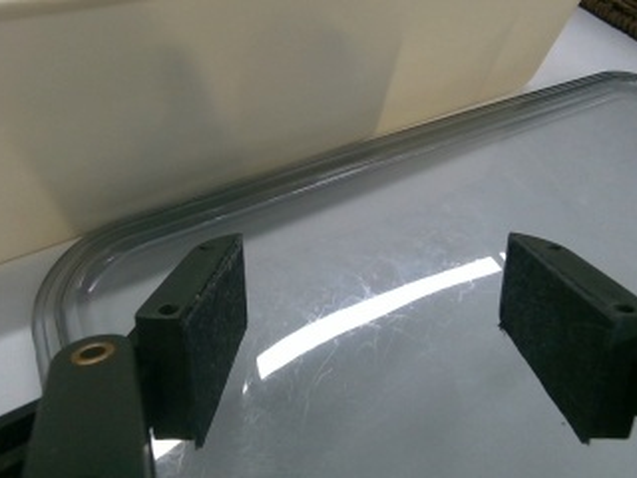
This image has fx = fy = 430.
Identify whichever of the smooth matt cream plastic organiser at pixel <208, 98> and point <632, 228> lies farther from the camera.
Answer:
point <632, 228>
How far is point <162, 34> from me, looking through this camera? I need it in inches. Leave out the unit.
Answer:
4.0
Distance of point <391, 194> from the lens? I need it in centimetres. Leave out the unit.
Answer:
16.6
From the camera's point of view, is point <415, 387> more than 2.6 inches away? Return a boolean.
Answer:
true
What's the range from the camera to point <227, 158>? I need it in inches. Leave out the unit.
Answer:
5.6
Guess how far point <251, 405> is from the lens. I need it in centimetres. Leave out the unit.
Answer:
11.6
